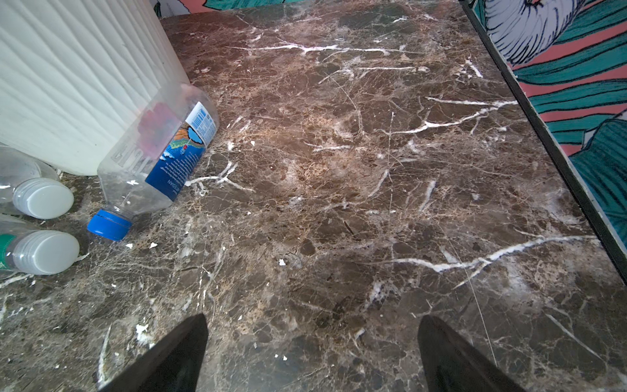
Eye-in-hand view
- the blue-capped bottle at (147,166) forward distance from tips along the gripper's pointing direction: 15.3 cm
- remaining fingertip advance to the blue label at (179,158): 18.1 cm
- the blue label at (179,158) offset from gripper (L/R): 14.4 cm to the left
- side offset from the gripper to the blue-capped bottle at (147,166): 16.2 cm to the left
